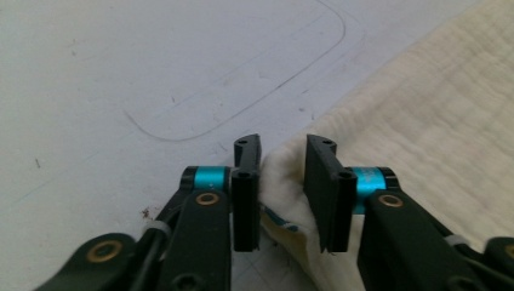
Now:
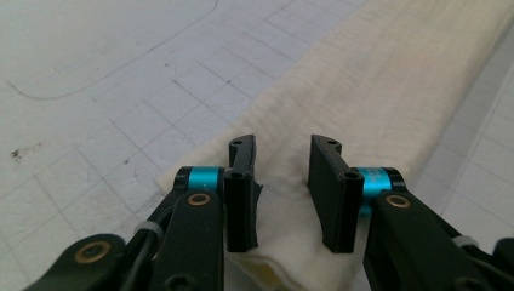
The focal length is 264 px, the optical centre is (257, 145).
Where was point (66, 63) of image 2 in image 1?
[184, 94]
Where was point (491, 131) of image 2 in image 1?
out of view
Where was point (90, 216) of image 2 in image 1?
out of view
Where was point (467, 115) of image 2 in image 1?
out of view
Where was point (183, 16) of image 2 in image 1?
[309, 44]
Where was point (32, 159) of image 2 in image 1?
hidden
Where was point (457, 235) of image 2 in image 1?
on the gripper
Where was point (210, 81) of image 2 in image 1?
[357, 139]
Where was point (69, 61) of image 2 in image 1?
[188, 91]
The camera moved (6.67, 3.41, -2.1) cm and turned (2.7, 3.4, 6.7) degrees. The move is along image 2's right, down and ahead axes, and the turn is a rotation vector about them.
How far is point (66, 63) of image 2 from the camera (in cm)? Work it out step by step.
Same point in image 1: (184, 94)
Lens distortion: small
Corrected for the turn = (184, 94) rotated by (-2.7, -3.4, -6.7) degrees = (163, 116)
Shift in x = 163 - 66 = 97 px
Pixels from centre = 163 - 257 = -94 px
Depth = (focal length · move right - pixels from centre · move ahead) / shift = (264 · 6.67 - (-94) · (-2.1)) / 97 = (1760.88 - 197.4) / 97 = 1563.48 / 97 = 16.1 cm
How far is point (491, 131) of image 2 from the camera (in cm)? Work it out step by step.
Same point in image 1: out of view, so can't triangulate
Depth ≈ 13.2 cm
